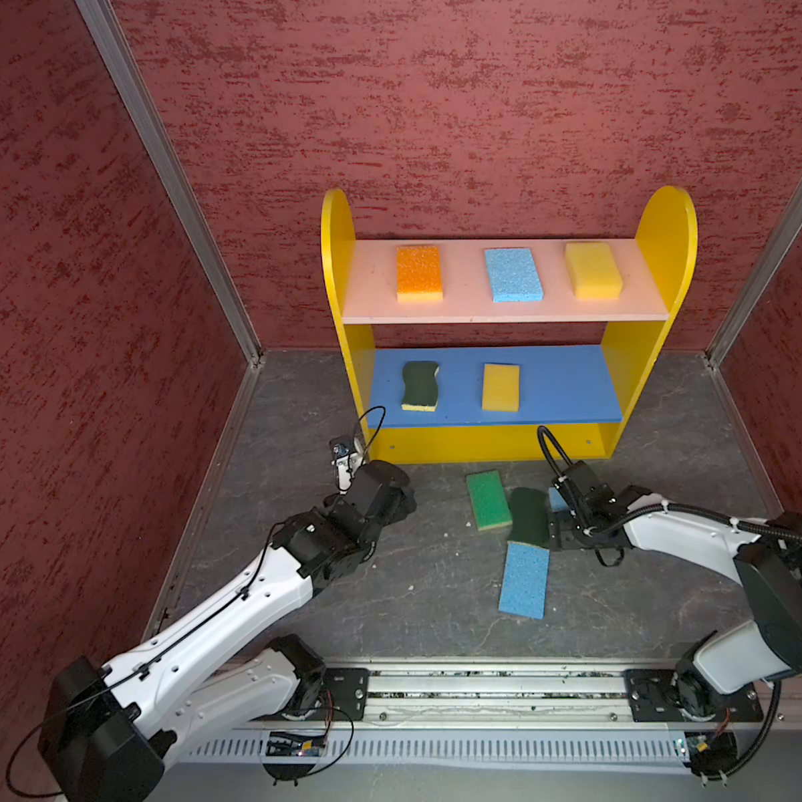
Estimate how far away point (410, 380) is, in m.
0.965
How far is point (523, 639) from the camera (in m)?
0.820
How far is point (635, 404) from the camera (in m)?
0.890
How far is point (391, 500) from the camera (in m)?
0.605
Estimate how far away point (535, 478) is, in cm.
101.8
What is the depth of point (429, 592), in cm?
86.6
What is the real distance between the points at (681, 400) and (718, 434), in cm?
11.4
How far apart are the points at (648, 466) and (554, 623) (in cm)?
39.6
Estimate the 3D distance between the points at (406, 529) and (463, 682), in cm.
28.2
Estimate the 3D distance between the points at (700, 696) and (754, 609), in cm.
26.1
